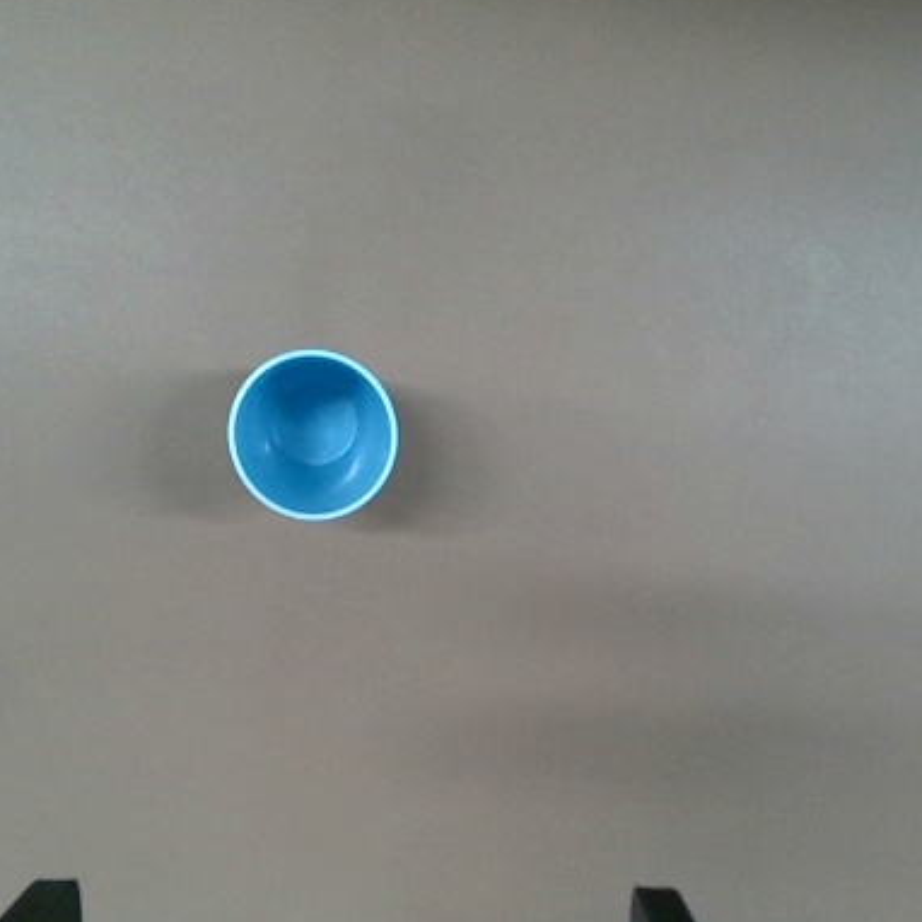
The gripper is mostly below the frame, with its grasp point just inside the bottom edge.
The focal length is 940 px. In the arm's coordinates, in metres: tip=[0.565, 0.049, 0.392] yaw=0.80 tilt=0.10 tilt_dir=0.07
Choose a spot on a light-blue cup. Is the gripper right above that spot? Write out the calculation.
Light-blue cup: at (310, 423)
Where the gripper would land: (351, 546)
Offset right in the image ≈ -0.022 m
Offset up in the image ≈ 0.072 m
Image right, in the arm's axes = (cos(yaw), sin(yaw)) = (cos(0.80), sin(0.80)) = (0.697, 0.717)
Image up, in the arm's axes = (-sin(yaw), cos(yaw)) = (-0.717, 0.697)
Move = offset right × image right + offset up × image up = -0.022 × (0.697, 0.717) + 0.072 × (-0.717, 0.697) = (-0.067, 0.034) m
New position = tip + move = (0.565, 0.049) + (-0.067, 0.034) = (0.498, 0.083) m
Length of the move = √((-0.067)² + 0.034²) = 0.075 m
Lined up (within 0.02 m)? 0.075 ≥ 0.02, so no
